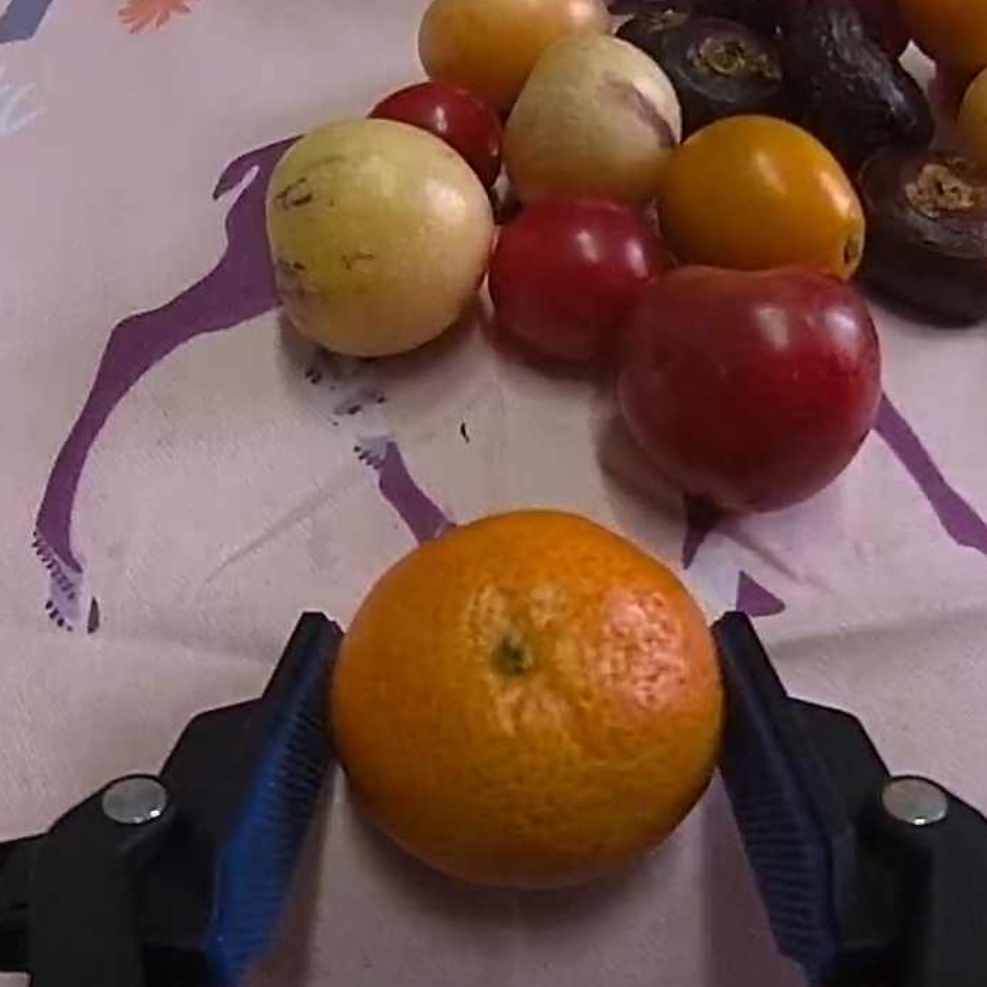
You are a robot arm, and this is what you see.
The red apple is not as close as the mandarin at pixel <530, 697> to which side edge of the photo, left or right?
Left.
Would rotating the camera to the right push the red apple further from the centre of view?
No.
